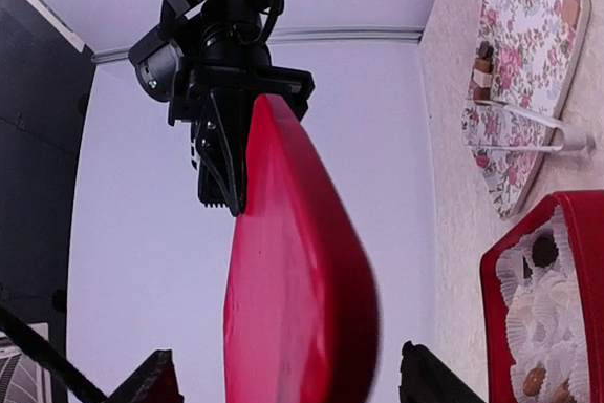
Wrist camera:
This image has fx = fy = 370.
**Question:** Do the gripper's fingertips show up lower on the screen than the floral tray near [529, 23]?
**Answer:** Yes

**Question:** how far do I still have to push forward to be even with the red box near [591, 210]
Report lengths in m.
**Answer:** 0.116 metres

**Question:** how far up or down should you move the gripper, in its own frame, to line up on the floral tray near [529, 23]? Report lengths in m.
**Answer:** Up: 0.106 metres

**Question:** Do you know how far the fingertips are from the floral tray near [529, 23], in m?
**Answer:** 0.416 metres

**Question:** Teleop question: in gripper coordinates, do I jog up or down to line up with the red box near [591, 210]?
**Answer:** Down

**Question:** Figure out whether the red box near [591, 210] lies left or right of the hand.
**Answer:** Right

